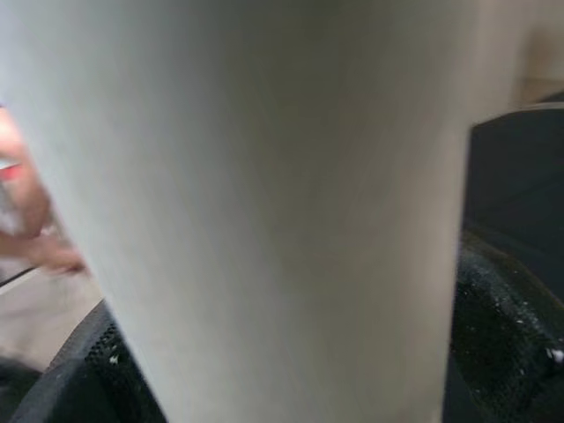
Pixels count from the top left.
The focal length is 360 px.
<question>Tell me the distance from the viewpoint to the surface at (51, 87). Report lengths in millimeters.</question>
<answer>40</answer>
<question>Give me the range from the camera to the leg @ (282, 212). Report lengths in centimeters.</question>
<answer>4.8</answer>
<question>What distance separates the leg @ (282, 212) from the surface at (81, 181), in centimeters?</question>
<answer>2.9</answer>
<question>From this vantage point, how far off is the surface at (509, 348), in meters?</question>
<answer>0.063</answer>
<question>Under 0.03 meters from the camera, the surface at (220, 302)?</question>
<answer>No.</answer>
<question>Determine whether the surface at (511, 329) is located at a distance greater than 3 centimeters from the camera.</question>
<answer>Yes.</answer>
